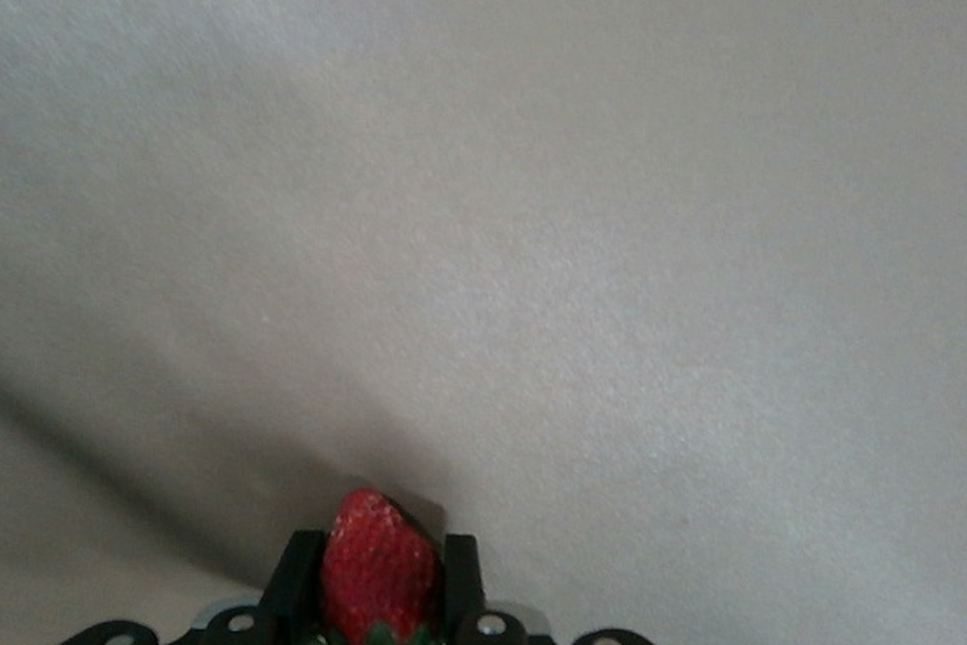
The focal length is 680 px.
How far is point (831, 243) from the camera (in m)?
0.162
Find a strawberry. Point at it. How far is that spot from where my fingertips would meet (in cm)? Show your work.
Where the fingertips would meet: pixel (383, 599), depth ≈ 16.4 cm
Strawberry: pixel (382, 570), depth ≈ 13.8 cm
Forward = object depth − fingertip depth = 13.8 − 16.4 = -2.6 cm
Right of the fingertips ≈ 0.2 cm
Down from the fingertips ≈ -1.6 cm
Total distance = √(forward² + right² + down²) = √((-2.6)² + 0.2² + (-1.6)²) = 3.1 cm
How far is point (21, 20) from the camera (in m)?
0.133
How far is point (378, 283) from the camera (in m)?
0.150
